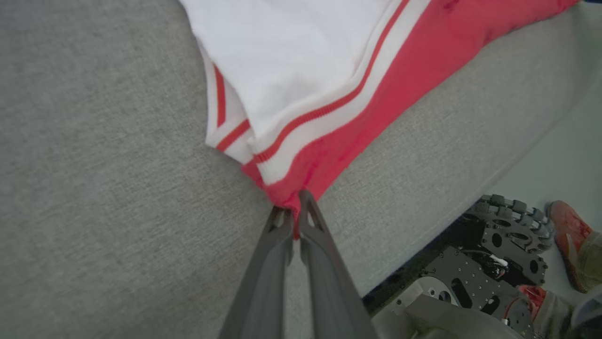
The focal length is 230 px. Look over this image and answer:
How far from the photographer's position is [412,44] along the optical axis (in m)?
0.14

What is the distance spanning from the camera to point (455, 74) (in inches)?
6.50

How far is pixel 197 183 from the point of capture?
0.10 meters

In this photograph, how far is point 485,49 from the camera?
0.18 m

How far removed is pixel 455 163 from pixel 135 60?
0.20m

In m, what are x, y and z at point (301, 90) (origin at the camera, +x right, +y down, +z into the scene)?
(0.000, -0.046, 0.118)

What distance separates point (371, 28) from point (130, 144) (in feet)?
0.47

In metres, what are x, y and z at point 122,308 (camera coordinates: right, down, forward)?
(-0.071, 0.051, 0.087)

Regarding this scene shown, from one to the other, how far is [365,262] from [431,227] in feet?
0.17

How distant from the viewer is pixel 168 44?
0.10 metres

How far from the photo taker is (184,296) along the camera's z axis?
0.10 meters

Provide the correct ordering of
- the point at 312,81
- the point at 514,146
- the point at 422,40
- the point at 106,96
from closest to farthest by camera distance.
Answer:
the point at 106,96 < the point at 312,81 < the point at 422,40 < the point at 514,146

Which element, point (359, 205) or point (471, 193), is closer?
point (359, 205)

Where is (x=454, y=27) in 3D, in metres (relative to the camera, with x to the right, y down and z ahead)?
(0.107, -0.107, 0.156)

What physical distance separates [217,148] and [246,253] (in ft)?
0.16

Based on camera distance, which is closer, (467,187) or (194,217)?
(194,217)

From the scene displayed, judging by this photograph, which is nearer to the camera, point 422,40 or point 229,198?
point 229,198

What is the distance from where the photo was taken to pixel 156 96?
100 millimetres

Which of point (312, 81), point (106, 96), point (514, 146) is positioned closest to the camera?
point (106, 96)

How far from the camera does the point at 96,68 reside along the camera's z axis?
93 millimetres

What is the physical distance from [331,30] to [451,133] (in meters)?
0.11

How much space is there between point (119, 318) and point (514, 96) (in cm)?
29.8

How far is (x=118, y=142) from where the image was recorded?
0.09m
